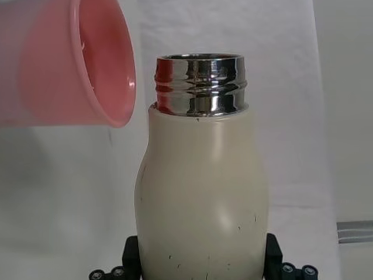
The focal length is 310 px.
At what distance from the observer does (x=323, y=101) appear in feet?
1.763

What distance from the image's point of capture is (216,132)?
0.126 m

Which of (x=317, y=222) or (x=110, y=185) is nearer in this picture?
(x=110, y=185)

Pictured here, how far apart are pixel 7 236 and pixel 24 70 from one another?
111 millimetres

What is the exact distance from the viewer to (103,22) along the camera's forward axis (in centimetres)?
15.6

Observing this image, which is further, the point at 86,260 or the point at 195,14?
the point at 195,14

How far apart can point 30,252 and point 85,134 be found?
120mm

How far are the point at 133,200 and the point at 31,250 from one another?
20.4cm

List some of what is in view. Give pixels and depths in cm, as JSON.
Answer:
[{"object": "thermos", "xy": [201, 196], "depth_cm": 13.0}, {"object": "cup lid", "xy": [56, 57], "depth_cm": 11.2}]

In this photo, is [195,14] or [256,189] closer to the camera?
[256,189]

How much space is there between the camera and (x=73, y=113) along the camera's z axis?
12.8 centimetres

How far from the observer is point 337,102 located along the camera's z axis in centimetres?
76.3

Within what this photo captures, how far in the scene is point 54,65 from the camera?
11.3 centimetres

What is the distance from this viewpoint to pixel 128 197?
0.382m

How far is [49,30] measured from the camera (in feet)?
0.365

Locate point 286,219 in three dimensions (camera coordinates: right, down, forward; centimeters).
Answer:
(17.4, 13.9, 52.6)

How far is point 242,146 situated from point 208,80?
0.033 meters

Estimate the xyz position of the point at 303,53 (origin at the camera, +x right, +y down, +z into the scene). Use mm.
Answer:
(206, -152, 537)
